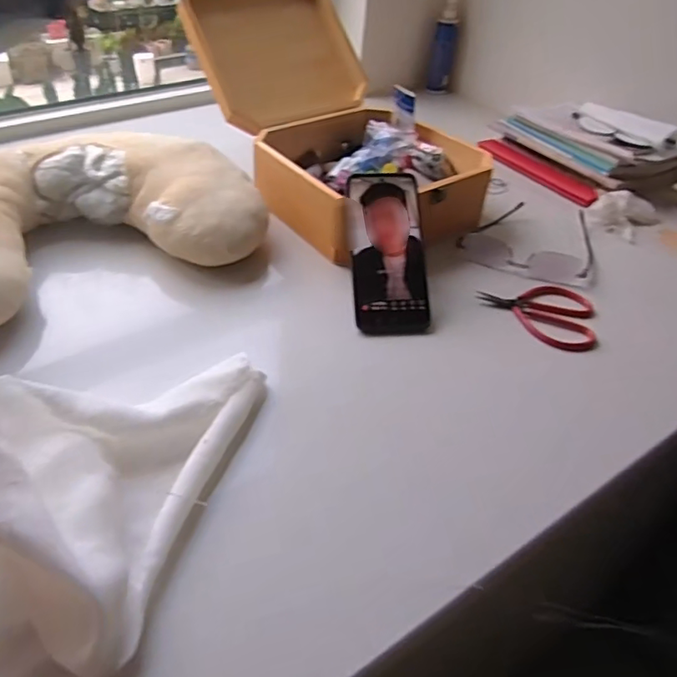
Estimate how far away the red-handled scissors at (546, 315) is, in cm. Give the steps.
Opposite edges: (479, 292), (594, 349)
True size across the line of sight ≈ 13.2 cm
Apparent size = sqrt((594 - 479)^2 + (349 - 292)^2) = 128 px
Focal length ≈ 560 px
Distance from the camera = focal length * true size / apparent size = 560 * 13.2 / 128 = 57.8 cm
